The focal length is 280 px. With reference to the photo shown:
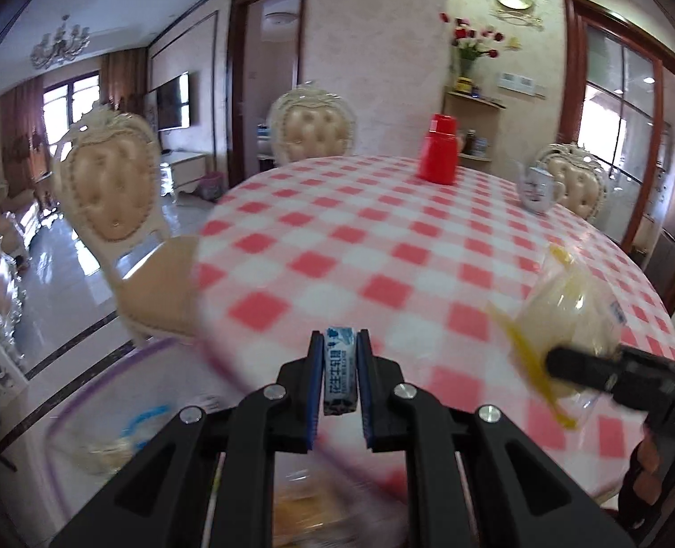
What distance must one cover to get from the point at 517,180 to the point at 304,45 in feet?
5.59

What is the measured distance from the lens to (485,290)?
1.180 ft

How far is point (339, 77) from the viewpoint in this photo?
146.0 centimetres

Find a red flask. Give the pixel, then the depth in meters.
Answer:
[439, 150], 0.772 meters

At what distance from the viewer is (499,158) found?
144.6 centimetres

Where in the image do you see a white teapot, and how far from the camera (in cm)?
(536, 187), 67.3 cm

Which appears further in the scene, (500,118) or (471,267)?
(500,118)

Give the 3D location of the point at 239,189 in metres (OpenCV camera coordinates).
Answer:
(-0.254, -0.218, 0.658)

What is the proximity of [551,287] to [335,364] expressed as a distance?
4.73 inches

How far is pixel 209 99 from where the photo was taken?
227.3 cm

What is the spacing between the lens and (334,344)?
0.11 meters

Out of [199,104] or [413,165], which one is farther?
[199,104]

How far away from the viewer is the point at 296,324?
0.29 metres

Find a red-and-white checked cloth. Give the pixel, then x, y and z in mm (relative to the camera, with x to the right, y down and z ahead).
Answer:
(387, 245), at (82, -46, 447)

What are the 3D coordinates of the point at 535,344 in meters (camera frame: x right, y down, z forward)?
(0.094, 0.034, 0.103)

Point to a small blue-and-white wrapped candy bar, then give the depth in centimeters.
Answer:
(340, 371), 10.4 centimeters

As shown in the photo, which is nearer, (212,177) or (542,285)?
(542,285)

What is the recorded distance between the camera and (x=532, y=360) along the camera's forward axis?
104 mm

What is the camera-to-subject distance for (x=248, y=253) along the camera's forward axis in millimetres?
401

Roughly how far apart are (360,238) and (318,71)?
170.2 centimetres

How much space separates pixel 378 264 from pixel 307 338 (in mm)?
174
